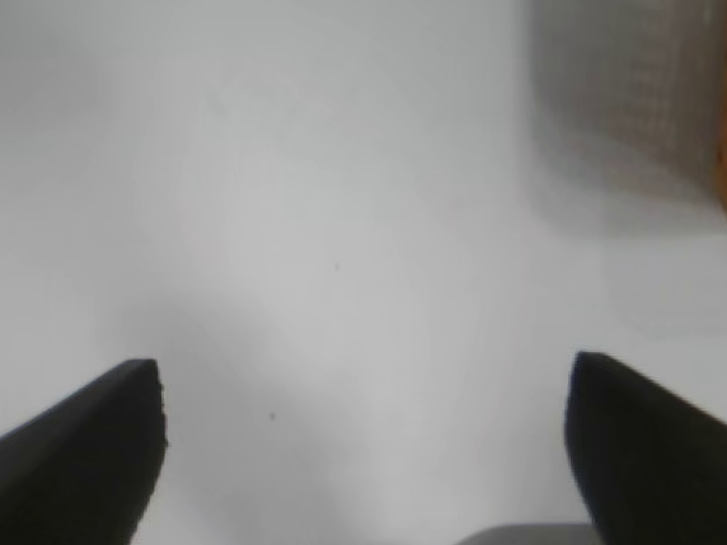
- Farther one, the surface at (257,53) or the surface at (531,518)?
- Farther: the surface at (531,518)
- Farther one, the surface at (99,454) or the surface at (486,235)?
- Farther: the surface at (486,235)
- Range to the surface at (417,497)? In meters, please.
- I'd say 0.366 metres.
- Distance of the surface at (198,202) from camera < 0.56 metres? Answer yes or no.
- yes
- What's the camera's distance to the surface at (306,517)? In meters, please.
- 0.370 metres or so.
